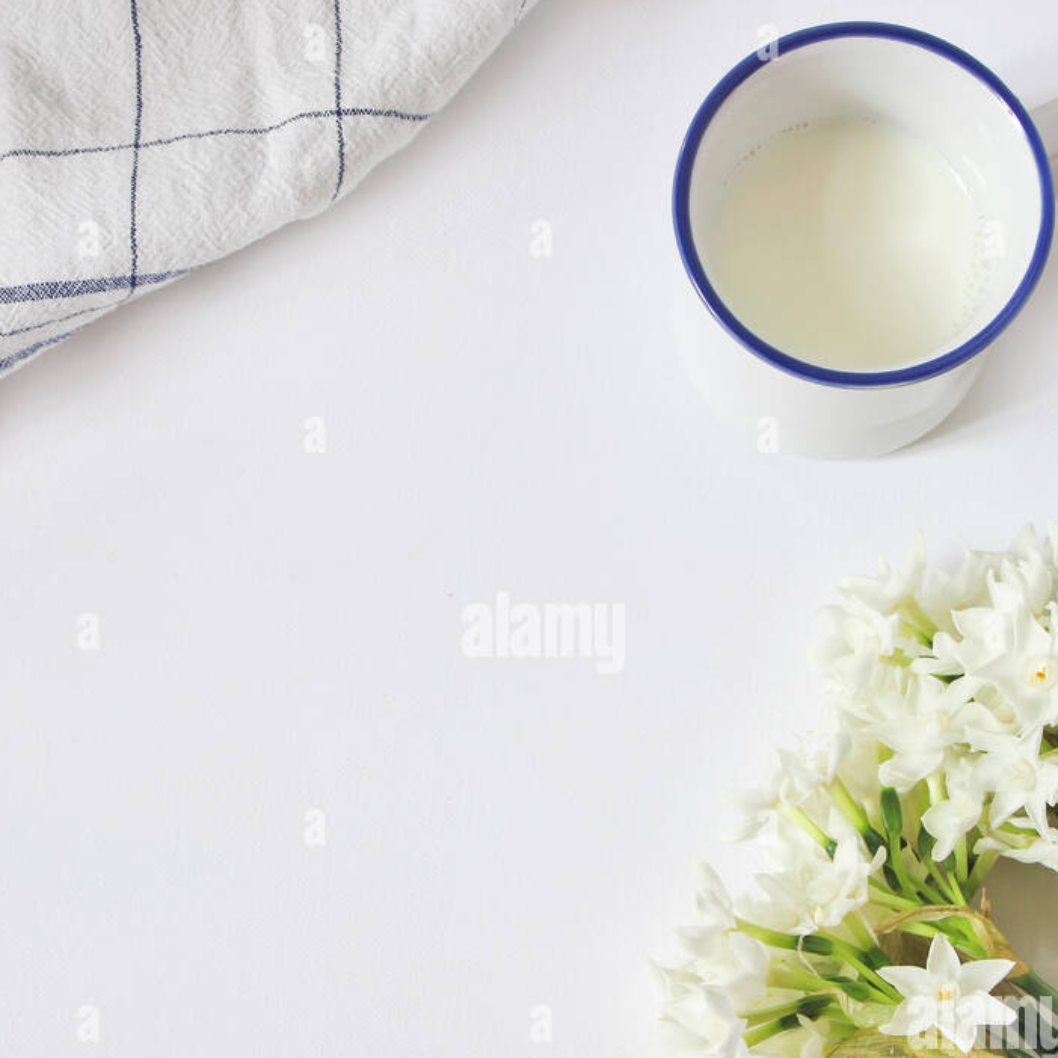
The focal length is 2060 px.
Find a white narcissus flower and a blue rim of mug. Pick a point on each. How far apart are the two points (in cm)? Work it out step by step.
White narcissus flower: at (948, 995), depth ~ 42.3 cm
Blue rim of mug: at (776, 352), depth ~ 46.6 cm
Gap across the image ~ 14.3 cm
Depth gap = 46.6 - 42.3 = 4.3 cm
Straight-line distance = sqrt(gap across the image**2 + depth gap**2) = sqrt(14.3**2 + 4.3**2) = 14.9 cm
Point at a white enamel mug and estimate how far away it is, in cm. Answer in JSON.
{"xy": [953, 127], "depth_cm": 48.6}
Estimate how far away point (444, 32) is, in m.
0.508
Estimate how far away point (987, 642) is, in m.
0.430
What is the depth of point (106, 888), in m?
0.505
